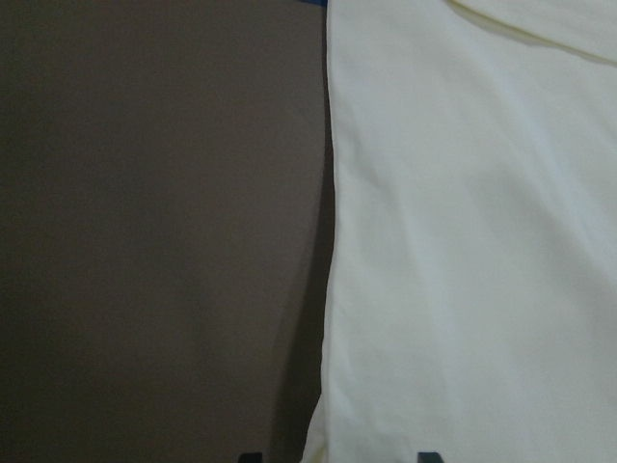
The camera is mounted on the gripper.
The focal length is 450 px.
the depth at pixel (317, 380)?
18.1 cm

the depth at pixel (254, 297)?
18.4 cm

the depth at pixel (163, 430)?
16.3 cm

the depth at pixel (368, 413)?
18.1 cm

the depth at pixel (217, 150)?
19.9 cm

